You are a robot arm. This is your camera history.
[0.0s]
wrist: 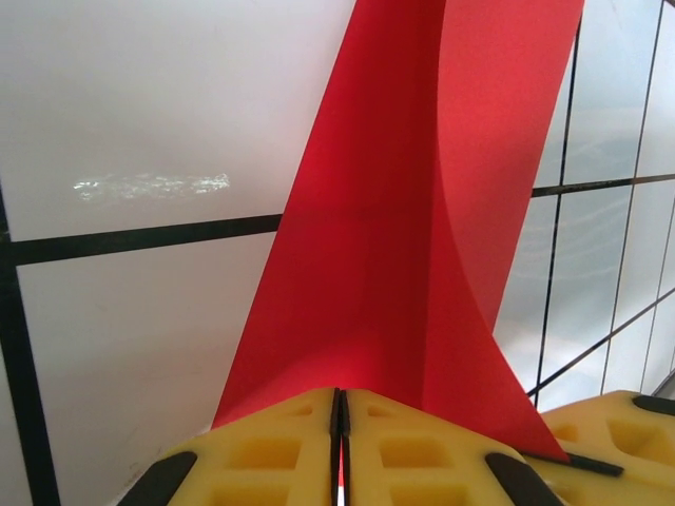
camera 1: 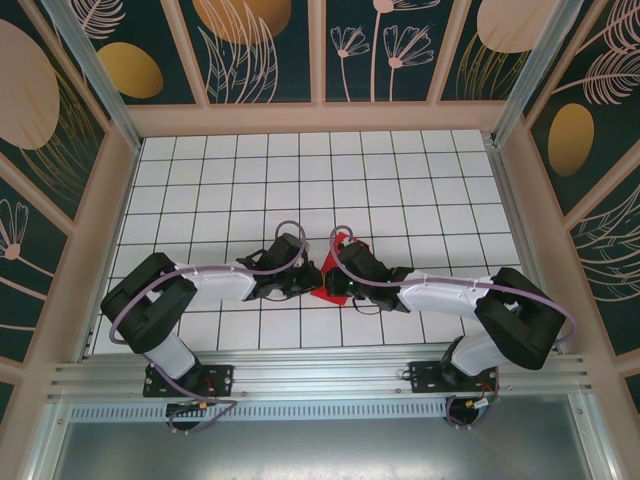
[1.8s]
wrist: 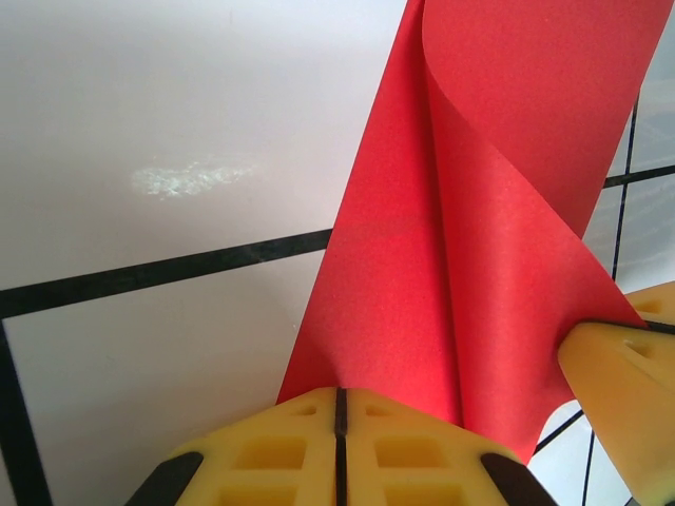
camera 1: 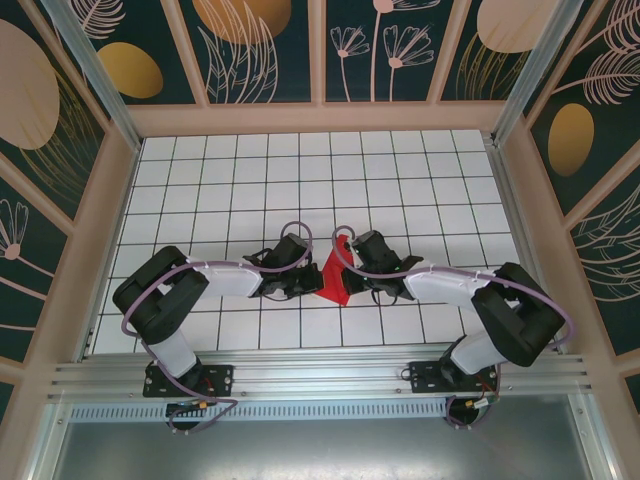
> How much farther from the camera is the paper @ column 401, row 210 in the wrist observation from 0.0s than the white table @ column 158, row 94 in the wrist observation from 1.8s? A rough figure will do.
56 millimeters
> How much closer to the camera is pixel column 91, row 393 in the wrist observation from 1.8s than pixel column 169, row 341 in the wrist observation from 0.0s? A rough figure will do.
22 millimeters
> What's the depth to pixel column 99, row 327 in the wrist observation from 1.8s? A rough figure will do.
about 64 millimeters
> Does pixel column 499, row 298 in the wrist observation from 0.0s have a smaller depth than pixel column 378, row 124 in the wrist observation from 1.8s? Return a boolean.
false
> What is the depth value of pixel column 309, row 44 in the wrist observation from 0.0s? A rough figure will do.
about 95 millimeters
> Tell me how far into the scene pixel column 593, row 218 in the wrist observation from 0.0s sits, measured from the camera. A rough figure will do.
about 218 millimeters
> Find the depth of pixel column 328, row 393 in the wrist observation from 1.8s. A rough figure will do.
about 85 millimeters
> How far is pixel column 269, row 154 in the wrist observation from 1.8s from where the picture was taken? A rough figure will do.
about 74 millimeters
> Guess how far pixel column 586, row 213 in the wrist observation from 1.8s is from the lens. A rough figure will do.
about 150 millimeters
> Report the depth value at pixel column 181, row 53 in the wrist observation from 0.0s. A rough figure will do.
about 78 millimeters
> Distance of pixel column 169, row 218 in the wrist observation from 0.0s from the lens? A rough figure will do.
about 82 millimeters
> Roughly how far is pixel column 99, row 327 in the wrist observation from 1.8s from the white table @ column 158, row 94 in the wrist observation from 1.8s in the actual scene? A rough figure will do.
about 37 millimeters
